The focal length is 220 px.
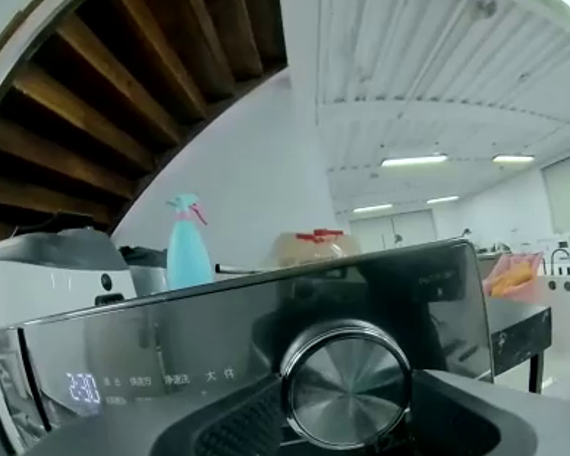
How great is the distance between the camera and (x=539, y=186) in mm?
3155

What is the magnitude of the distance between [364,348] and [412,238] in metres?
5.985

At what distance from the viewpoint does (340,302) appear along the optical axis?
0.349 ft

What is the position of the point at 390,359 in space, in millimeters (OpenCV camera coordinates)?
(46, 61, 83)

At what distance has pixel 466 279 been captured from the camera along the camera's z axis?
10.3cm

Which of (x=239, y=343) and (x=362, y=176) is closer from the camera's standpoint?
(x=239, y=343)

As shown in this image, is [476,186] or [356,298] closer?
[356,298]

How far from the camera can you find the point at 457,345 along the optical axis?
0.093m

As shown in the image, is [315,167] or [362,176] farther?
[362,176]

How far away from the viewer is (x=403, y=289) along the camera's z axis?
0.105 m

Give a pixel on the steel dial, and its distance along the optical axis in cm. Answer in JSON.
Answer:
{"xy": [348, 389], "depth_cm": 7.5}

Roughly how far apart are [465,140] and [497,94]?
1.269 meters

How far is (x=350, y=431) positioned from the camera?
7.0 cm

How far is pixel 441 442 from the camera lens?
43 mm

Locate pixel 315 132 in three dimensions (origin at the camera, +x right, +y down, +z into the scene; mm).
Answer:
(319, -1121, 2543)

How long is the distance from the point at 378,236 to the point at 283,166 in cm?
427.5

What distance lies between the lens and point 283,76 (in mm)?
1828

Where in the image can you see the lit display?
[85, 389]

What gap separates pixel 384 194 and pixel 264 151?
458.2 cm
